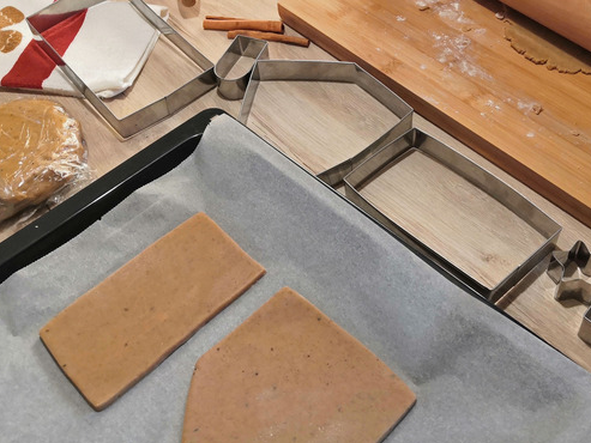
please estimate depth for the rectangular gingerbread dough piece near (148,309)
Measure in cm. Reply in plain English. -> From the lens, the rectangular gingerbread dough piece near (148,309) is about 46.2 centimeters away.
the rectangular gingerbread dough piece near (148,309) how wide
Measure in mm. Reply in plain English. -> In reality, the rectangular gingerbread dough piece near (148,309) is 58 millimeters wide.
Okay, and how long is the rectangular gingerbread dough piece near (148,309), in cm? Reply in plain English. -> Measured along its longest side, the rectangular gingerbread dough piece near (148,309) is about 13.0 centimeters.
